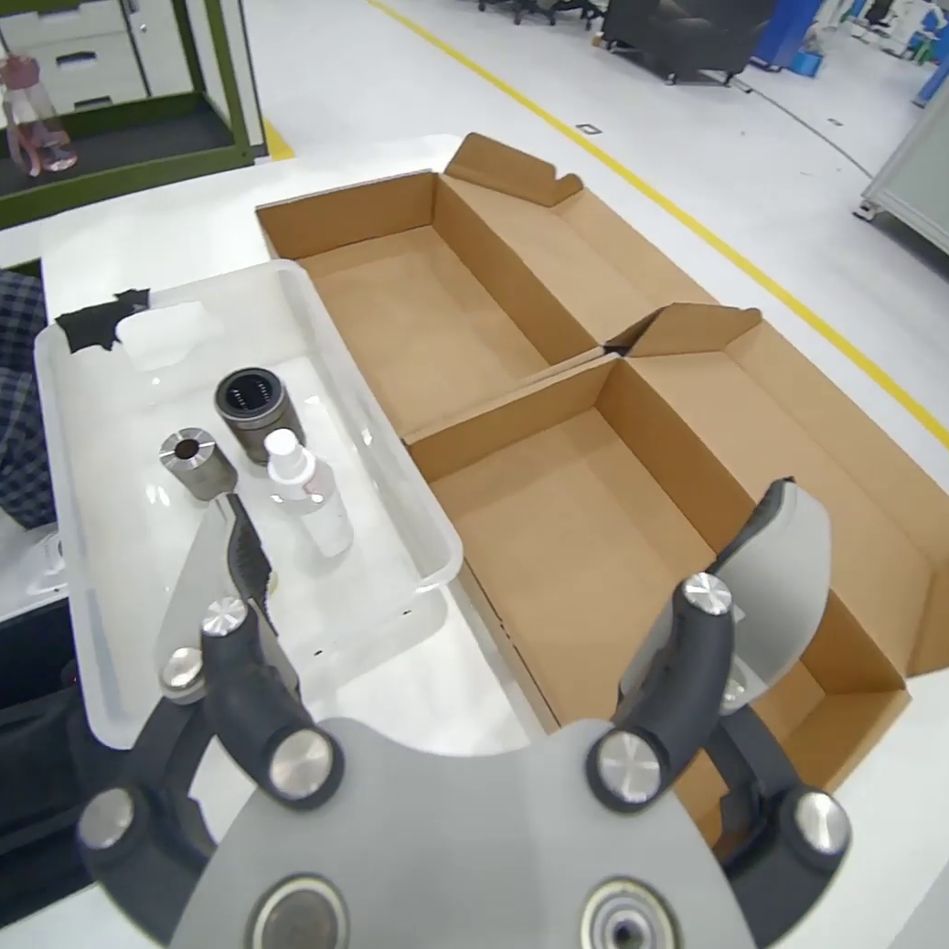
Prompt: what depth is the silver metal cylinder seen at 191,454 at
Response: 13.1 inches.

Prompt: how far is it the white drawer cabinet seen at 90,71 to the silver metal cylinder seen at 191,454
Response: 75.2 inches or so.

